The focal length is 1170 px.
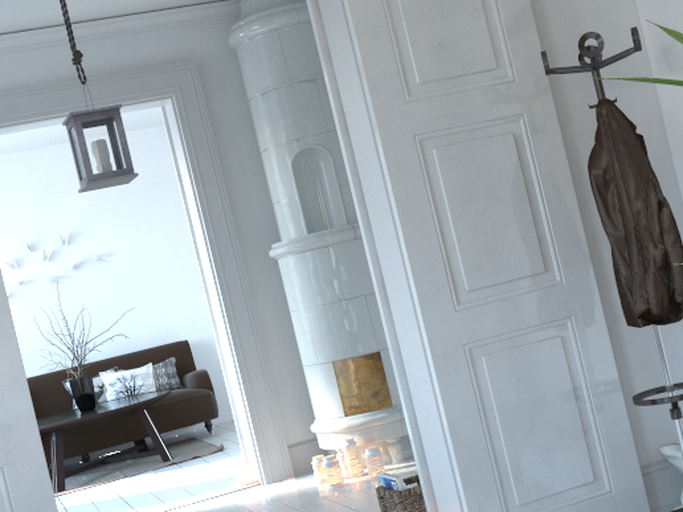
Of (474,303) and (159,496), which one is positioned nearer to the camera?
(474,303)

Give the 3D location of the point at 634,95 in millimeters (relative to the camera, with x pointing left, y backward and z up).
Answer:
(-1072, -4299, 585)

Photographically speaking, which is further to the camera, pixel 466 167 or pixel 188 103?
pixel 188 103

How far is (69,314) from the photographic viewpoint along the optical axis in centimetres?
1047

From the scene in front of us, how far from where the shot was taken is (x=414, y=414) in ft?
13.9

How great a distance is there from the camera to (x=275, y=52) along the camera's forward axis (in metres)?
6.53

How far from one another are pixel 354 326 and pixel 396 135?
2.65 m

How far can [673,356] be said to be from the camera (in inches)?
168

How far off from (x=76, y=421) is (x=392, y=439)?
10.0ft

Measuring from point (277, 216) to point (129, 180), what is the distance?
1.65 metres

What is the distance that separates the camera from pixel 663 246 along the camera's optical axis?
3695mm

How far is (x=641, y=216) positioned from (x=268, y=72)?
3273mm

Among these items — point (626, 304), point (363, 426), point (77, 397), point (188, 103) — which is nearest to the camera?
point (626, 304)

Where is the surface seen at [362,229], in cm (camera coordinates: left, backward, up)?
(-7, -424, 9)

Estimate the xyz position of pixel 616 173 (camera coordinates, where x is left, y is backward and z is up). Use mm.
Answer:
(-882, -3770, 263)

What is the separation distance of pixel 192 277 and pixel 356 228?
15.2 feet

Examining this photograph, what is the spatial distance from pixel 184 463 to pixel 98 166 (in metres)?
4.02

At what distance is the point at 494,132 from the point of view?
4026mm

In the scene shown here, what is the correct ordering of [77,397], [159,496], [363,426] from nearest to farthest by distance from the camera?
[363,426], [159,496], [77,397]

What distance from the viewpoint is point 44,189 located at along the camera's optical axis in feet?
34.4

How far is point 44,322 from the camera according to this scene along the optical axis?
10390 mm

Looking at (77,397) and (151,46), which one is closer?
(151,46)

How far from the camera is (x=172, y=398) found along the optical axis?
974 centimetres
